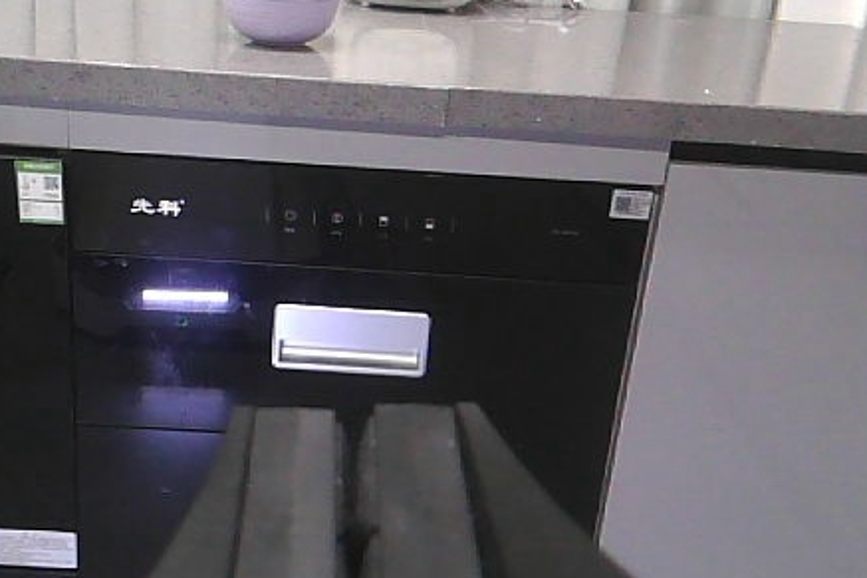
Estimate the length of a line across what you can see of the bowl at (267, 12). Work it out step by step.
Real size ≈ 11.2 cm
Edge pixels: (229, 12), (336, 12)
Size in pixels = 336 − 229 = 107 px
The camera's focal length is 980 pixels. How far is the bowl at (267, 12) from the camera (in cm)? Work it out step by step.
Distance = focal length × real size / size in pixels = 980 × 11.2 / 107 = 102.6 cm
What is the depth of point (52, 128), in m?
0.951
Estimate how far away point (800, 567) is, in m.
1.146
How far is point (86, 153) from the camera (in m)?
0.960
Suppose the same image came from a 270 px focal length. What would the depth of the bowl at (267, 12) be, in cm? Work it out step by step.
Distance = focal length × real size / size in pixels = 270 × 11.2 / 107 = 28.3 cm
